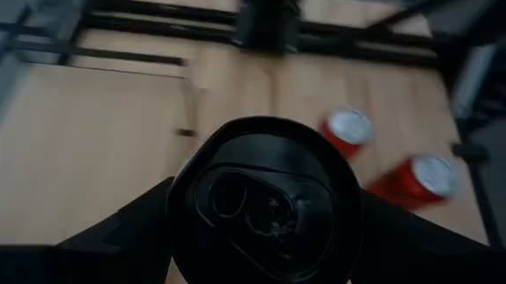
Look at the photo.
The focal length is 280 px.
1. What side-to-side motion aligns the claw with the red-and-silver can at pixel (419, 183) (meters)? Just the number. Count right as positive.
0.213
2. Suppose you drive the end effector forward by 0.092m. Would you still come up short of the red-and-silver can at pixel (419, 183)?
Yes
